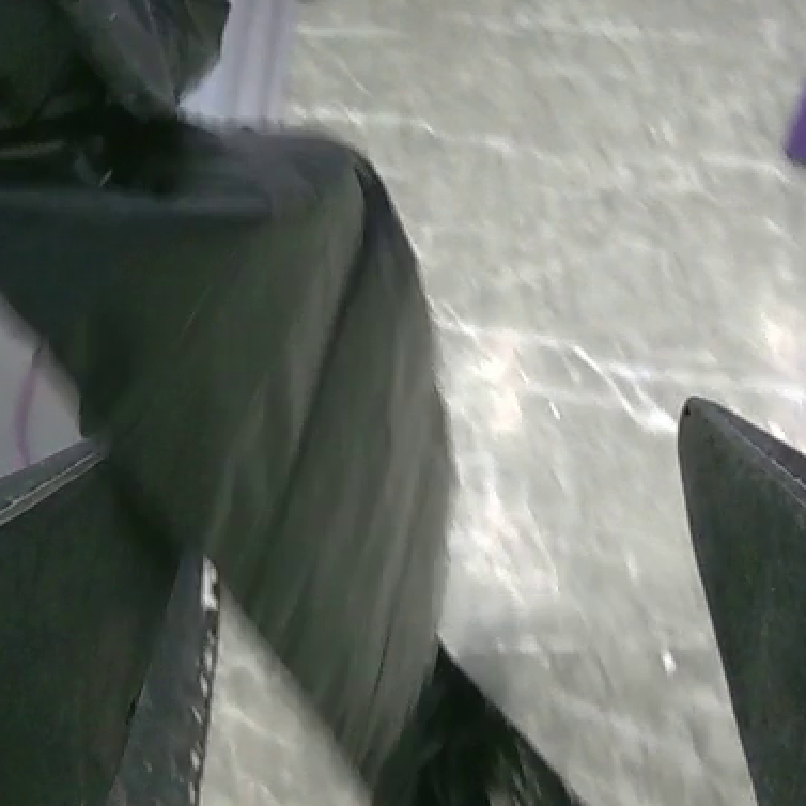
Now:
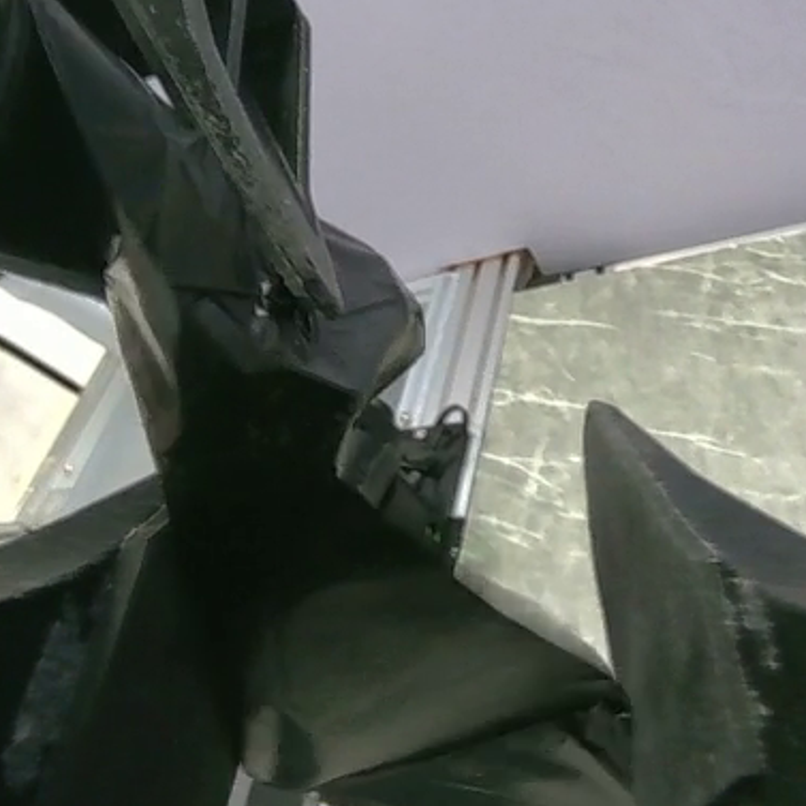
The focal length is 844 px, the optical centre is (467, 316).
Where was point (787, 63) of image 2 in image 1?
out of view
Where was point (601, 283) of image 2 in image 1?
out of view
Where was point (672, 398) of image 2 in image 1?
[469, 104]
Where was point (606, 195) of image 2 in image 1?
out of view
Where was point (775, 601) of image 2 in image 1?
on the gripper
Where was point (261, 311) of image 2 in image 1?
moved
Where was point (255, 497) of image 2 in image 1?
on the gripper
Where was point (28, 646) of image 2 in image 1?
on the gripper
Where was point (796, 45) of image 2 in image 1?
out of view
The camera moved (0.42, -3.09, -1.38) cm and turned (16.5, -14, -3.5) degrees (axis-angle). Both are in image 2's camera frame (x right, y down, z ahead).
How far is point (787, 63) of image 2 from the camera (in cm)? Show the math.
Match in image 1: out of view, so can't triangulate
Estimated depth ≈ 60.2 cm
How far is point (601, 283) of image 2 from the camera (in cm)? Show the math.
Match in image 1: out of view, so can't triangulate
Estimated depth ≈ 72.7 cm
